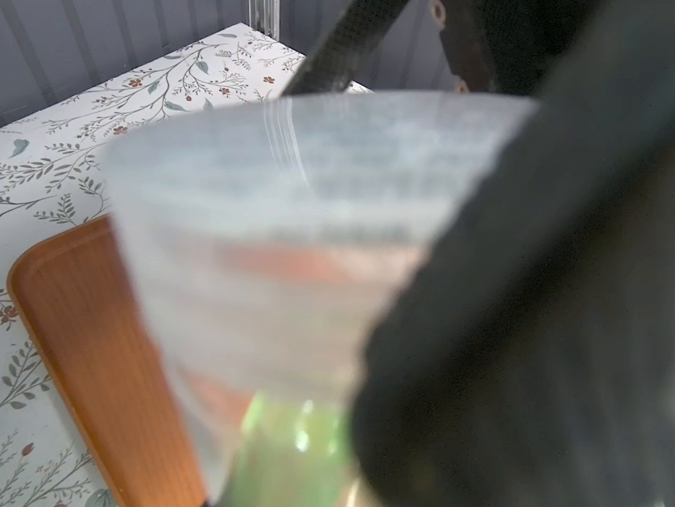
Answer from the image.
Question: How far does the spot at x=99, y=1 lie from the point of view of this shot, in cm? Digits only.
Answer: 45.3

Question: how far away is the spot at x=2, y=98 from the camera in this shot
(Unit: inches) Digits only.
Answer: 17.0

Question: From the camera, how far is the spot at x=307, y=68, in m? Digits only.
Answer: 0.082

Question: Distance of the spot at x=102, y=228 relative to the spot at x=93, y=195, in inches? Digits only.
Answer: 2.0

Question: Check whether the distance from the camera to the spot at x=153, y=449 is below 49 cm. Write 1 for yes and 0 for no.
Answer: 1

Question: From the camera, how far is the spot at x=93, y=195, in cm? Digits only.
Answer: 40.3

